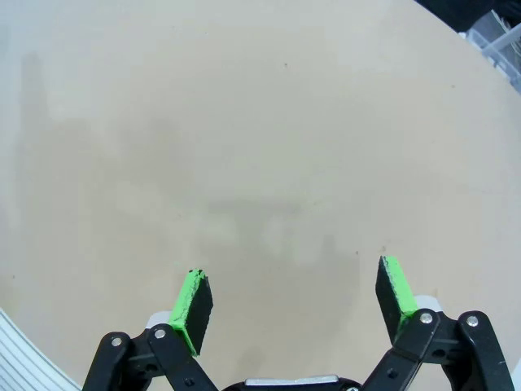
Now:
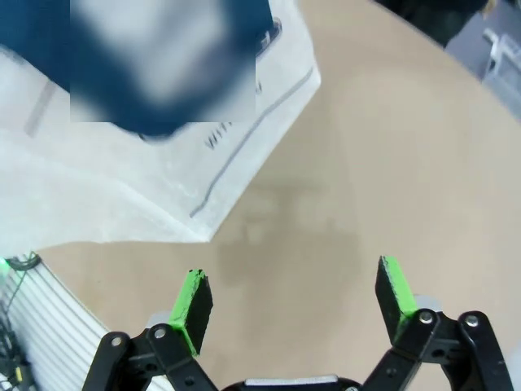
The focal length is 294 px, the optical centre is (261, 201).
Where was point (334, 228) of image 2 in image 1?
[304, 191]
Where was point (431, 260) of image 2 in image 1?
[433, 232]
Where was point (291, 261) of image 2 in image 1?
[246, 239]
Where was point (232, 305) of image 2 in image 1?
[169, 303]
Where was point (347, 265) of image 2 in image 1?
[324, 242]
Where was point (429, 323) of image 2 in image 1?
on the gripper
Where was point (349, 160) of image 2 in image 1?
[318, 103]
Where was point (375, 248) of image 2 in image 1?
[361, 216]
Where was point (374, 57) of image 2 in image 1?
out of view
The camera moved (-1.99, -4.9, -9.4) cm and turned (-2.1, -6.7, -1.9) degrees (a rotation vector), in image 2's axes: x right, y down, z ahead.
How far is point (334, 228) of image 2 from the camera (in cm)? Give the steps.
Same point in image 1: (304, 191)
Lens distortion: small
Without the rotation = (304, 191) rotated by (2.1, 6.7, 1.9) degrees = (341, 182)
Disparity in y = 182 - 228 = -46 px
Pixels from centre = 182 - 201 = -19 px
Depth = (focal length * move down - pixels from centre * move ahead) / disparity = (294 * (-4.9) - (-19) * (-9.4)) / (-46) = (-1440.6 - 178.6) / (-46) = -1619.2 / (-46) = 35.2 cm
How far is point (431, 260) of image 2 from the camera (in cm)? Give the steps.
Same point in image 1: (433, 232)
Lens distortion: too large to triangulate
Depth: about 33.7 cm
